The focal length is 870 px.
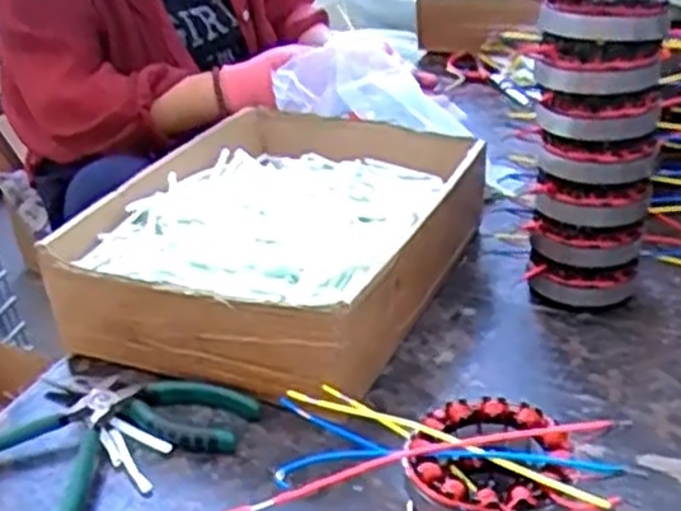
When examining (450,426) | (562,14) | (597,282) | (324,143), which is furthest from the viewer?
(324,143)

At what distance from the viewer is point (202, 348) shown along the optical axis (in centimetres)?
57.4

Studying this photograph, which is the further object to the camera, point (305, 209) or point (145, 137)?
point (145, 137)

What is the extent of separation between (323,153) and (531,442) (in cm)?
43.8

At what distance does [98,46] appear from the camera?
0.962 metres

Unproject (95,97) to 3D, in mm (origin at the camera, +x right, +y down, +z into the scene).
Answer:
(-278, -180, 985)

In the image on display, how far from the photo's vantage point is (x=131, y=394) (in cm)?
57.2

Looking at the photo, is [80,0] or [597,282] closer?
[597,282]

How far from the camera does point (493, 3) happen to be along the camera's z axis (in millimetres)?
1241

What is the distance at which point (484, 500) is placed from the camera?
0.411 meters

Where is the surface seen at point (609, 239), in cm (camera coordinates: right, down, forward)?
(19.9, -1.2, 64.3)

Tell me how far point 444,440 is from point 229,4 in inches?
31.32

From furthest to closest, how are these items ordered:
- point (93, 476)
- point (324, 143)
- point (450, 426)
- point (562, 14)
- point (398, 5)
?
point (398, 5), point (324, 143), point (562, 14), point (93, 476), point (450, 426)

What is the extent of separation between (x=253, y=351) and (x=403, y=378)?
4.31 inches

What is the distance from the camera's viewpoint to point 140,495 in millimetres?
512

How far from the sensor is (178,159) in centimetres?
73.7

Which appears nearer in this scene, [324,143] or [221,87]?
[324,143]

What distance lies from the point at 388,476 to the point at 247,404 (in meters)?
0.107

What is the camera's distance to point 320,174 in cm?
77.6

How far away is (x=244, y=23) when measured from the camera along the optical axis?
113.4 cm

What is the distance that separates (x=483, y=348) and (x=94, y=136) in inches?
22.50

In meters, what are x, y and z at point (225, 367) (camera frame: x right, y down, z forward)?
(-0.077, 0.075, 0.581)

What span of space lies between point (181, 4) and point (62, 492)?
28.27 inches
